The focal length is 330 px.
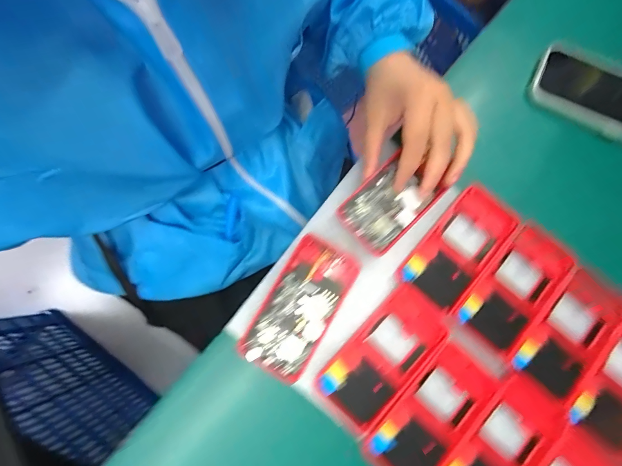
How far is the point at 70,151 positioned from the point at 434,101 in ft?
0.92

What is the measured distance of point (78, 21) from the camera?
0.17 metres

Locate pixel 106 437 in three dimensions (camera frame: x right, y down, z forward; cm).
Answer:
(-46.2, 46.4, 74.6)

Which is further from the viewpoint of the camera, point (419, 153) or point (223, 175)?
point (223, 175)

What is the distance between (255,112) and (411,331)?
0.24m

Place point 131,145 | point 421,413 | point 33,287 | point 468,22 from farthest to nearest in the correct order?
point 33,287 → point 468,22 → point 421,413 → point 131,145

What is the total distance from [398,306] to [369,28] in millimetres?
262

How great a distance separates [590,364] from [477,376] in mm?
107

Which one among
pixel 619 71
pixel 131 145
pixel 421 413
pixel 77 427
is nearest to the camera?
pixel 131 145

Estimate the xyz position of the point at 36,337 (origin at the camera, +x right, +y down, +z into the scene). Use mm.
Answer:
(-739, 282, 886)

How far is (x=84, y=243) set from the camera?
42.2cm

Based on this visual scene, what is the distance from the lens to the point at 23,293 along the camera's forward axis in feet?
3.52

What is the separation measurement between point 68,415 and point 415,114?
3.065 feet

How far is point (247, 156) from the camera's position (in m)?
0.40

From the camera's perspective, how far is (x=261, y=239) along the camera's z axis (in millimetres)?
421

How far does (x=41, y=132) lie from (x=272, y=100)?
0.540ft

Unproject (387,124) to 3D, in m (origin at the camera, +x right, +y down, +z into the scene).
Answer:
(0.071, -0.101, 0.305)

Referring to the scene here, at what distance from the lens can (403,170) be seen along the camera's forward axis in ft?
0.99

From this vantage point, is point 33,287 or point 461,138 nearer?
point 461,138

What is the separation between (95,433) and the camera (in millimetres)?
749

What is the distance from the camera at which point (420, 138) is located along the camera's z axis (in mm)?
288

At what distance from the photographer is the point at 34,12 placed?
161 millimetres

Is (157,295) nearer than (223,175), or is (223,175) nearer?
(223,175)
